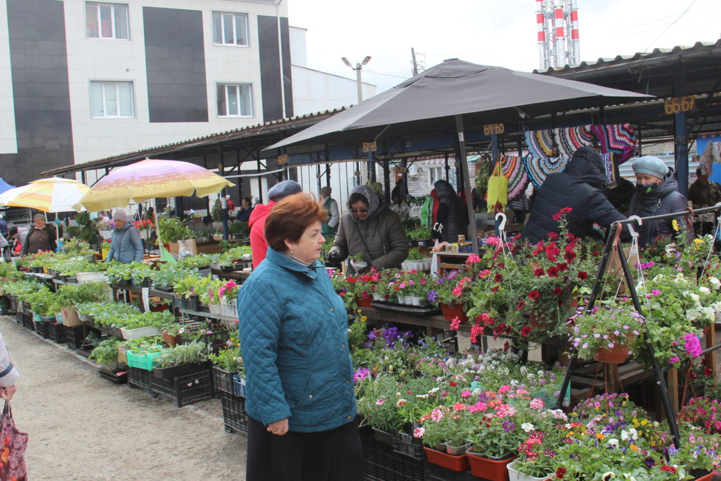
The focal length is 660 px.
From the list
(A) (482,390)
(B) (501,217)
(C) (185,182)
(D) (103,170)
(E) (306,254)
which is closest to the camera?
(E) (306,254)

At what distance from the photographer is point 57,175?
23825mm

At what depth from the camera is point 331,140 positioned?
21.4 feet

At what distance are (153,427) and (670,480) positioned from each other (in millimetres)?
4141

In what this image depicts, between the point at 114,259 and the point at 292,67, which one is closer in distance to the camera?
the point at 114,259

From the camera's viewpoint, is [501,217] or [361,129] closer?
[501,217]

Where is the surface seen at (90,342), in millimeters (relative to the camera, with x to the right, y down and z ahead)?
(-3388, 1282, 8406)

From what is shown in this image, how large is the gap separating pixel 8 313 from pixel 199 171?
243 inches

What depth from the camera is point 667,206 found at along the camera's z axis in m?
5.15

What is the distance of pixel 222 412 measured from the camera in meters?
5.40

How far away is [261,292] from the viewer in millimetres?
2875

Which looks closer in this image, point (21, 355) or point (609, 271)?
point (609, 271)

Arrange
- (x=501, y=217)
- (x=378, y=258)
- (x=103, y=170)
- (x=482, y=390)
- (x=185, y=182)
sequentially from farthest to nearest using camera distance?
(x=103, y=170) > (x=185, y=182) > (x=378, y=258) > (x=501, y=217) > (x=482, y=390)

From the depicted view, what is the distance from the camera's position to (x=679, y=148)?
7986 mm

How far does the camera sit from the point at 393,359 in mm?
4531

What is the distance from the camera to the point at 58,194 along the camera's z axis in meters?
11.7

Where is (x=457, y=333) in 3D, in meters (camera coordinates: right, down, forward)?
(0.78, 0.75, 5.32)

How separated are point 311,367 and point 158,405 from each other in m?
3.60

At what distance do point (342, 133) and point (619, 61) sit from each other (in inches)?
140

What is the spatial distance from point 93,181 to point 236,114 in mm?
6217

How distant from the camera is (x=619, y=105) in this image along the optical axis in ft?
39.3

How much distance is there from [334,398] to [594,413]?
123 centimetres

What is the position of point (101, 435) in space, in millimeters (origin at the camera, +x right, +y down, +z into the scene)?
(-2059, 1551, 5315)
